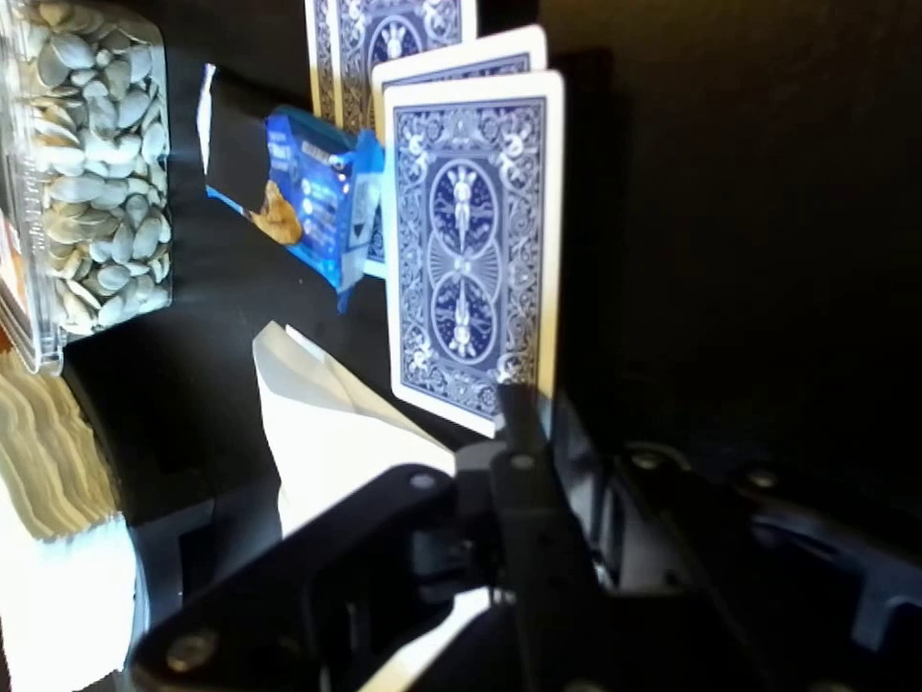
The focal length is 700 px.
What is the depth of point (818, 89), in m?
0.126
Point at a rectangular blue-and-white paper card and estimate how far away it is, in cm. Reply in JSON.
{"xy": [462, 260], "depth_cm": 19.0}
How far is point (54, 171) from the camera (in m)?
0.319
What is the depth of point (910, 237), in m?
0.120
